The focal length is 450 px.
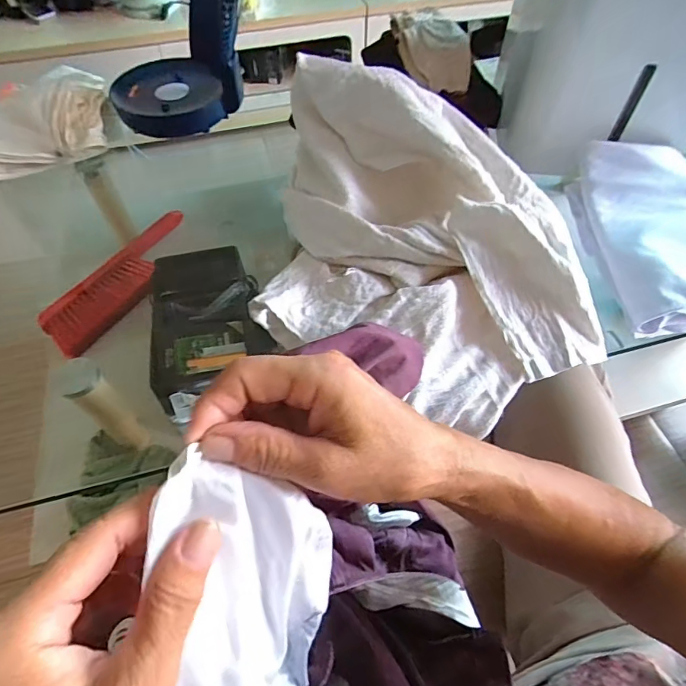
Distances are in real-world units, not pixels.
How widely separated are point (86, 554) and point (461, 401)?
34.4 cm

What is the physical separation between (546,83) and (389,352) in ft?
1.58

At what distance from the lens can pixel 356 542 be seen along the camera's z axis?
1.205 feet

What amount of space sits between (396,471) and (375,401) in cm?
3.4

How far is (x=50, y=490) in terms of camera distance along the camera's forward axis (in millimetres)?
569

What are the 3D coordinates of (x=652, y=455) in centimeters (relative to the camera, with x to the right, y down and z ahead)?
(63.9, 23.2, 92.2)

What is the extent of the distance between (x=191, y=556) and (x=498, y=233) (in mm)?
407

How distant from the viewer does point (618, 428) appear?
531 mm

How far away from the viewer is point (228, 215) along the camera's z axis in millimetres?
889

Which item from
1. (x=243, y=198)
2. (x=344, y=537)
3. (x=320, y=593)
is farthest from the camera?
(x=243, y=198)

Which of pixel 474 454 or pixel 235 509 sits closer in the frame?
pixel 235 509

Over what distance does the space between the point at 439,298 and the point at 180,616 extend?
35.8cm

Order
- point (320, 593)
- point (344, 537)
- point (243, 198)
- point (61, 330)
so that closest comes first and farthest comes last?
point (320, 593) → point (344, 537) → point (61, 330) → point (243, 198)

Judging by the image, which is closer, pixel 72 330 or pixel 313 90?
pixel 313 90

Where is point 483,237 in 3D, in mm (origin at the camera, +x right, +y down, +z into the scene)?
(145, -109, 461)

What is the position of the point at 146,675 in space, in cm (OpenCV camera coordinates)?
(-6.7, 11.3, 15.2)

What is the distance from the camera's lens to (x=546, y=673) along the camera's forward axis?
40.9cm

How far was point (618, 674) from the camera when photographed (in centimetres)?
36.3

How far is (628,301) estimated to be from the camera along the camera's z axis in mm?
489

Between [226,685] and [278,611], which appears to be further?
[278,611]

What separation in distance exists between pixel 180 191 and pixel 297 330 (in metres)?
0.56

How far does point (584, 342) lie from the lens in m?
0.45

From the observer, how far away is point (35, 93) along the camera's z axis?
2.256 ft
